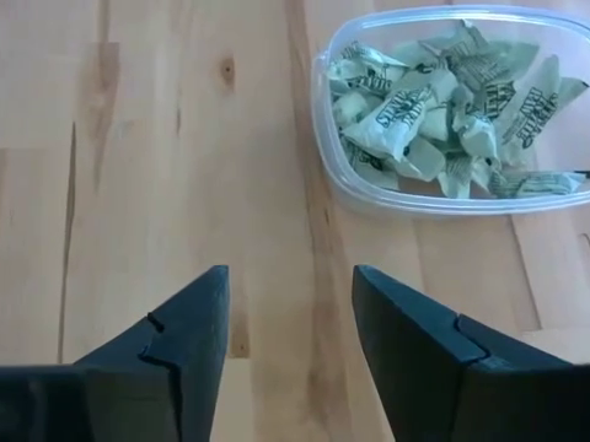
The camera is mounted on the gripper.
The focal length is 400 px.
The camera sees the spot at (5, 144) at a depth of 19.4 centimeters.
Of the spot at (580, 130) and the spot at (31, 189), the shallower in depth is the spot at (31, 189).
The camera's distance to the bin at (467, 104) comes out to 19.3 centimeters.
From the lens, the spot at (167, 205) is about 19.8 centimeters away.
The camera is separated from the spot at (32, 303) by 17.6 centimeters.
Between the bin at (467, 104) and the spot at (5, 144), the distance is 23.1 centimeters.
